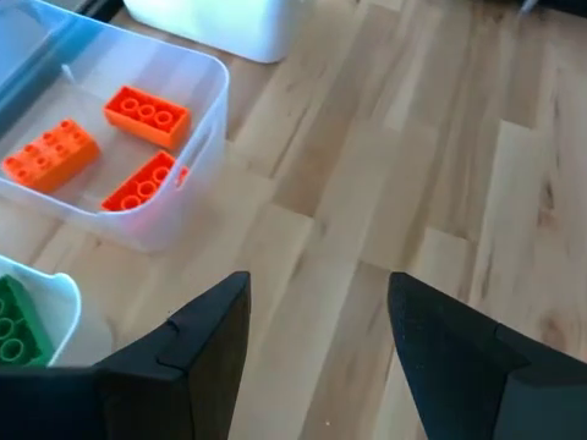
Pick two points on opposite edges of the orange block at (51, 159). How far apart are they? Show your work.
Real size ~ 3.9 cm
Opposite edges: (37, 138), (66, 181)
Size in pixels = sqrt((66 - 37)**2 + (181 - 138)**2) = 52 px
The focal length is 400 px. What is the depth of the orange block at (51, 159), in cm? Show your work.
Distance from the camera = focal length * real size / size in pixels = 400 * 3.9 / 52 = 30.0 cm
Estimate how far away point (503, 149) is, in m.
0.365
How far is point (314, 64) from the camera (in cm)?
40.1
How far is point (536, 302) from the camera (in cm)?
30.0
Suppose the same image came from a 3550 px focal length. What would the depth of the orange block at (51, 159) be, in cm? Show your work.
Distance from the camera = focal length * real size / size in pixels = 3550 * 3.9 / 52 = 266.2 cm
